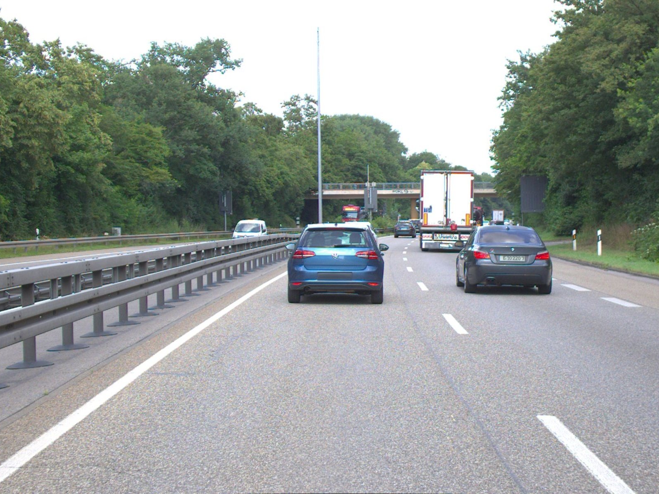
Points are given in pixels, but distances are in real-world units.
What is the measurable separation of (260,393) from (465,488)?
14.4ft

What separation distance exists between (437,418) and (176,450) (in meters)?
2.47

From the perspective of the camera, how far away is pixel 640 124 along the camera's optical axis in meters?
58.6

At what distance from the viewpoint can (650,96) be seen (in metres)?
55.2

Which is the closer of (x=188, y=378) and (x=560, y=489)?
(x=560, y=489)

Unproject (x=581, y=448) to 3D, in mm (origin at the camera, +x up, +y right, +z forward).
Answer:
(-1354, 1705, 9532)

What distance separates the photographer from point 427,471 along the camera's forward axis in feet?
28.4

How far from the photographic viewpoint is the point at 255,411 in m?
11.3

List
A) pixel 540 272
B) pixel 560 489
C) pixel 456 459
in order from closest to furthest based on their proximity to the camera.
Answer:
pixel 560 489 < pixel 456 459 < pixel 540 272

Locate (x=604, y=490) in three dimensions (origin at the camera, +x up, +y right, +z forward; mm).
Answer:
(-1397, 1588, 8143)

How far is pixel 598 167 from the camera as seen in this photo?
75780 millimetres

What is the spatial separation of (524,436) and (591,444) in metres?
0.54

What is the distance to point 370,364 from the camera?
14897 millimetres

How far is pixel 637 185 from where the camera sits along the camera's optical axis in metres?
63.5

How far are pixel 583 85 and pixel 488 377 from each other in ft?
167

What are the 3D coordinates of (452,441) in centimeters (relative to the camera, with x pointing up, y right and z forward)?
(-135, 86, 986)

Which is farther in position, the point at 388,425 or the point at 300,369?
the point at 300,369

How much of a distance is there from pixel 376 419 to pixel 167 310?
44.2 ft

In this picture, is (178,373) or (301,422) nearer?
(301,422)

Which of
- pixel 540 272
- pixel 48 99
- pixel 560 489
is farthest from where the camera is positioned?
pixel 48 99

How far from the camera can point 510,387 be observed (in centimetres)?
1299

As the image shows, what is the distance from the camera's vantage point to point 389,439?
9.91 metres

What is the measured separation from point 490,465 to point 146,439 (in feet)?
8.04
